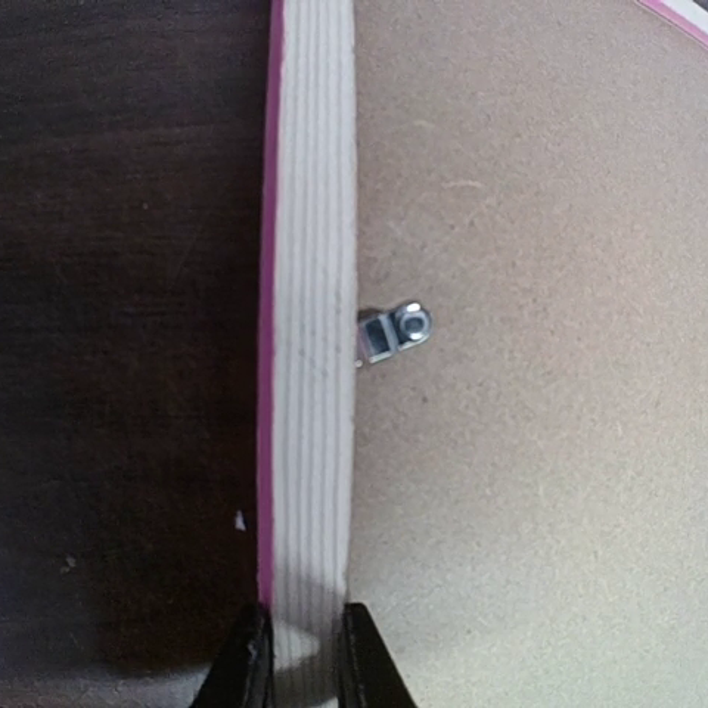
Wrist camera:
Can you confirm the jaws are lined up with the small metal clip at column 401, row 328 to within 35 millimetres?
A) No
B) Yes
A
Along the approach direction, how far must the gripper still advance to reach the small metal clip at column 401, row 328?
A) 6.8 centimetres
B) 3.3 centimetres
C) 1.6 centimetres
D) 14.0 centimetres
B
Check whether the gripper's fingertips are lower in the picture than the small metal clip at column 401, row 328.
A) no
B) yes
B
